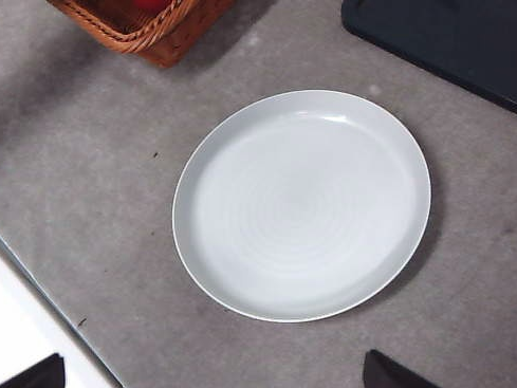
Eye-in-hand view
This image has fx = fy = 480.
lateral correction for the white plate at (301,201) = right
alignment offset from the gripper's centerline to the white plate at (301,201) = right: 65 millimeters, down: 22 millimeters
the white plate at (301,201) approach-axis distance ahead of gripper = 244 millimeters
